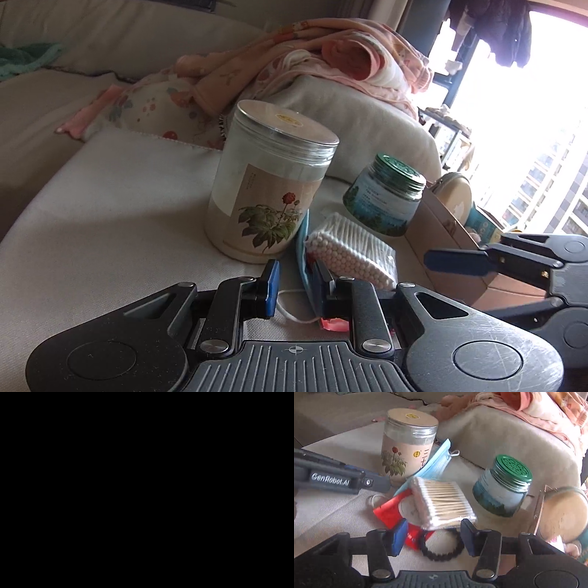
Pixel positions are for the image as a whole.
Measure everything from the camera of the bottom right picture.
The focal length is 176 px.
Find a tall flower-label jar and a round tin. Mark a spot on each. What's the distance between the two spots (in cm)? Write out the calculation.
Tall flower-label jar: at (407, 444), depth ≈ 21.6 cm
Round tin: at (563, 510), depth ≈ 20.5 cm
Gap across the image ≈ 24.1 cm
Depth gap = 21.6 - 20.5 = 1.1 cm
Distance = sqrt(gap across the image^2 + depth gap^2) = sqrt(24.1^2 + 1.1^2) = 24.1 cm
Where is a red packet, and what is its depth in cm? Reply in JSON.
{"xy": [390, 510], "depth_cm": 20.7}
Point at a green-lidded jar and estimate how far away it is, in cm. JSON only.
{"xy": [501, 484], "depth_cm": 23.0}
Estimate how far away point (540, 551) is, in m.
0.070
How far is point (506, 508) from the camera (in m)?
0.234
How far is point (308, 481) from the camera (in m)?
0.097
